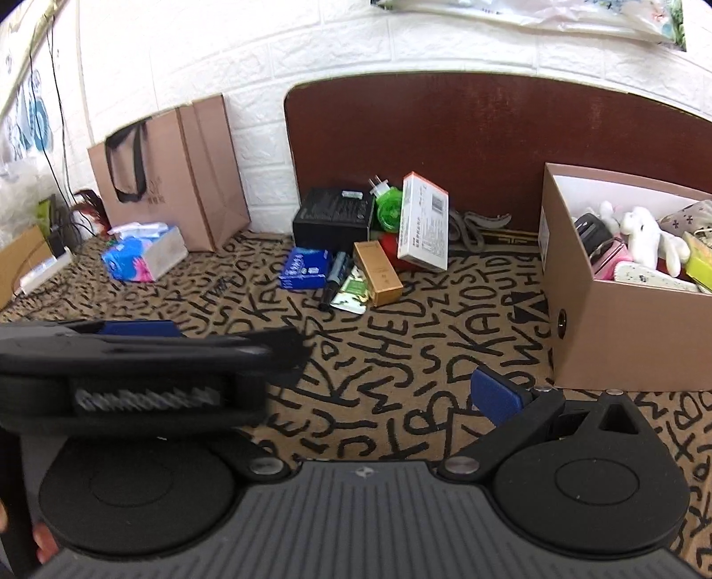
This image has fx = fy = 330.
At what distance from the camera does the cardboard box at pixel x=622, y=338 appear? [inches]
Estimated at 7.5 inches.
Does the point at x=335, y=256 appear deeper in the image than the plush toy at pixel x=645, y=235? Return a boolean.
true
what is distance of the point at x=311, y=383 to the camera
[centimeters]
The camera is 28.4 centimeters from the point at x=311, y=383.
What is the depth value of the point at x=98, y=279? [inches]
It's 20.4 inches away.
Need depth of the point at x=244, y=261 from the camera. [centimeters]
The depth is 48.5 centimeters.
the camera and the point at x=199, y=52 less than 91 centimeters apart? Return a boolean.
true
